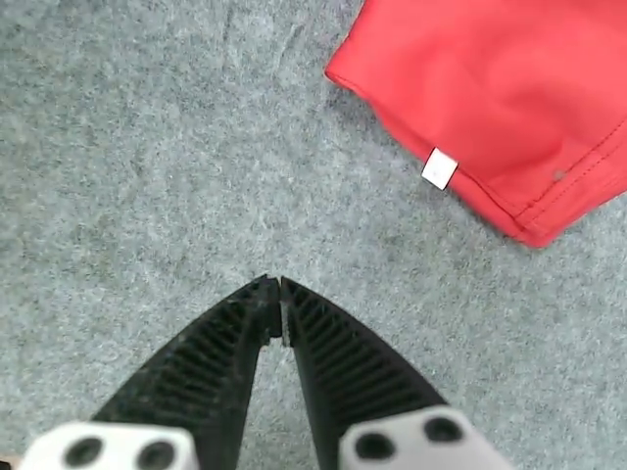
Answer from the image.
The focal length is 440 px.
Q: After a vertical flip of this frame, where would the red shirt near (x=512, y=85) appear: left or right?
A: Right.
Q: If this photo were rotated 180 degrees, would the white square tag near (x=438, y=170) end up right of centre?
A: No.
